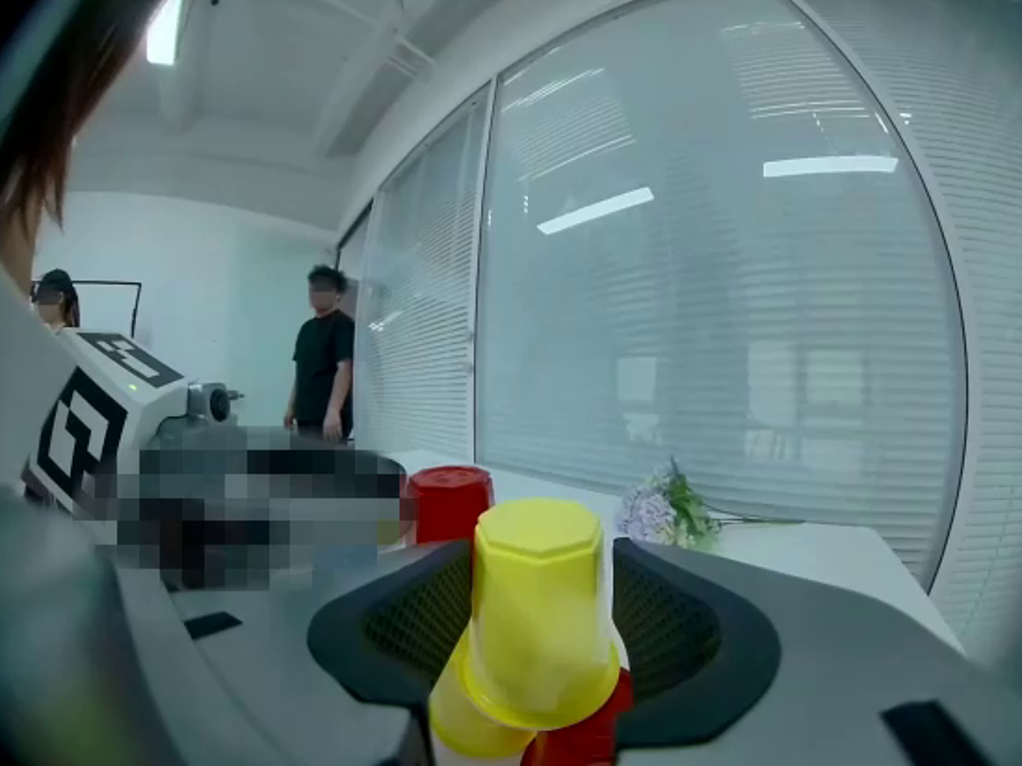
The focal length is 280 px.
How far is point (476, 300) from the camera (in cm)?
79.0
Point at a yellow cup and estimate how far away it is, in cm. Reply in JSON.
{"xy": [541, 655], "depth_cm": 7.9}
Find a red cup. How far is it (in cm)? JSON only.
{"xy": [450, 497], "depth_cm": 14.4}
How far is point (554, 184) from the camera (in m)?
0.626
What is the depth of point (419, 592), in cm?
6.3
